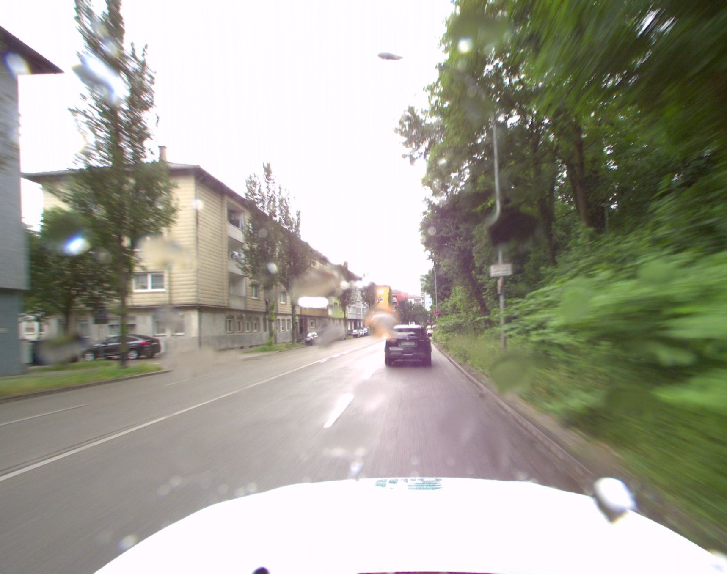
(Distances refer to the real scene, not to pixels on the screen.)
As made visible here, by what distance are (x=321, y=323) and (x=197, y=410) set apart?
188ft

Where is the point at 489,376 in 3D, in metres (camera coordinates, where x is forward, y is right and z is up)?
(10.54, 3.41, -2.37)

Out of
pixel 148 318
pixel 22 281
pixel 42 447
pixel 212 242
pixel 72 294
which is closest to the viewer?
pixel 42 447

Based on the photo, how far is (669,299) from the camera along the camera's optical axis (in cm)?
352

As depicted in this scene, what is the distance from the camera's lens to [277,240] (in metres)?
33.1

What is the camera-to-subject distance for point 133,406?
9160 mm

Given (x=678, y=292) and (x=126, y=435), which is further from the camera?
(x=126, y=435)

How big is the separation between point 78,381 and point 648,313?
1590 cm

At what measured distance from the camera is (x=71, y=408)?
954 cm

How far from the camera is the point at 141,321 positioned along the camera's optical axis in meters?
30.6

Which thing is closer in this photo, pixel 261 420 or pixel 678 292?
pixel 678 292

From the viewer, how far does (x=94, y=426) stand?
24.0 ft

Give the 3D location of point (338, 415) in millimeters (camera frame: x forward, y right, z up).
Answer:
(7202, -420, -2258)

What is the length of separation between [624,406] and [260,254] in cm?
3157

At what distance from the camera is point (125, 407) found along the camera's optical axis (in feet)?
30.1

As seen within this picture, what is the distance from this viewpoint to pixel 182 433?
20.8 ft

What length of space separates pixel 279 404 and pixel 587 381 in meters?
5.88

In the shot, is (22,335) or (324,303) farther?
(324,303)

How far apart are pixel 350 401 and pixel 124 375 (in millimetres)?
11429

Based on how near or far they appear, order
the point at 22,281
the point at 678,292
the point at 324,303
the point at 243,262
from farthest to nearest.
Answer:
the point at 324,303 → the point at 243,262 → the point at 22,281 → the point at 678,292

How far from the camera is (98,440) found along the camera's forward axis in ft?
20.5

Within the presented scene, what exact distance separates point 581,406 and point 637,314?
1.30 meters

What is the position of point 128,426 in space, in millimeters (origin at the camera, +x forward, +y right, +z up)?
(7082, -3873, -2309)
